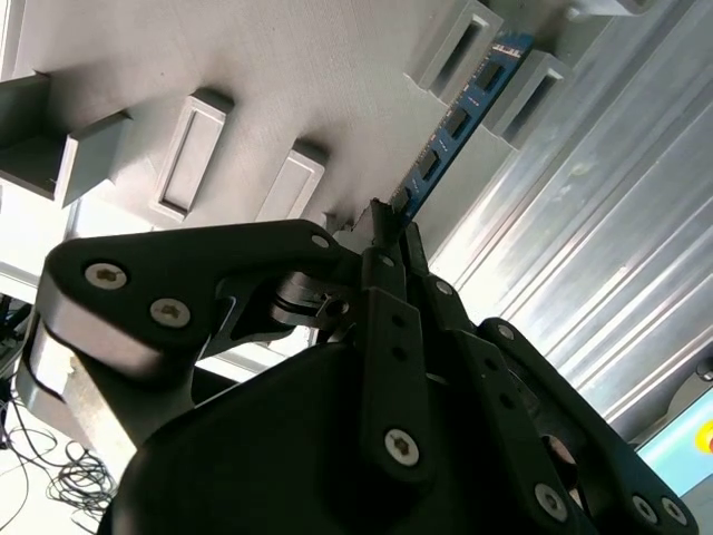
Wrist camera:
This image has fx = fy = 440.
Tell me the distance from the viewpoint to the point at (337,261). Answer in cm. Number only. 12
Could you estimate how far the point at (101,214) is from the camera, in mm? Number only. 227
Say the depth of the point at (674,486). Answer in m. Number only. 0.28
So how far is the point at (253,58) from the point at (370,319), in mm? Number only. 141
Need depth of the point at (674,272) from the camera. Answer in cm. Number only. 25
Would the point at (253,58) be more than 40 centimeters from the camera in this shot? Nope.
